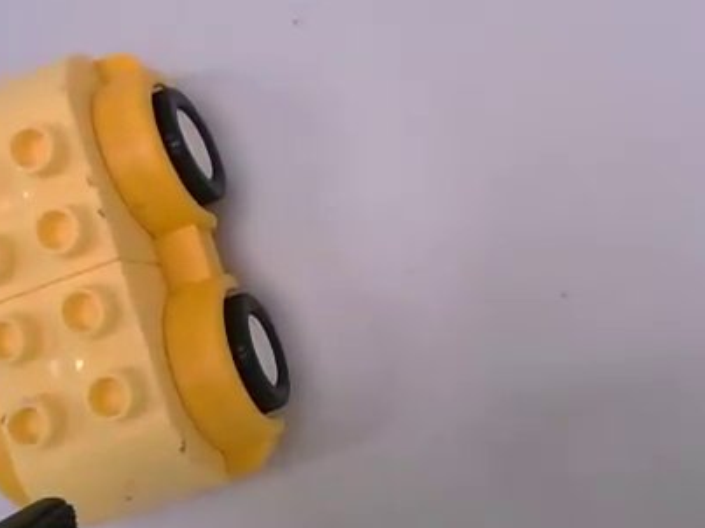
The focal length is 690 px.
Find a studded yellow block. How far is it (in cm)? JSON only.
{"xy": [48, 205], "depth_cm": 12.7}
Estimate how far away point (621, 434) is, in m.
0.156
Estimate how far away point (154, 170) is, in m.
0.134
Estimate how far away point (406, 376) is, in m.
0.160
